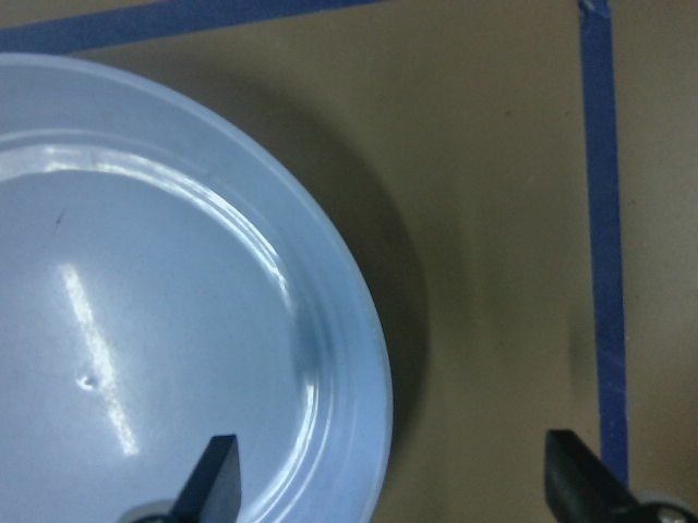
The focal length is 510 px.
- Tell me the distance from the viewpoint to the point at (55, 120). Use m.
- 0.147 metres
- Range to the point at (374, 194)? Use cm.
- 16.3 centimetres
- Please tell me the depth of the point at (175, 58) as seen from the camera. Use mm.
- 155 millimetres
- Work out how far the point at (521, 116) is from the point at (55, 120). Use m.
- 0.140 metres
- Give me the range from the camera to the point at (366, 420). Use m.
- 0.163 metres
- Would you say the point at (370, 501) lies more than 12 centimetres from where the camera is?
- yes
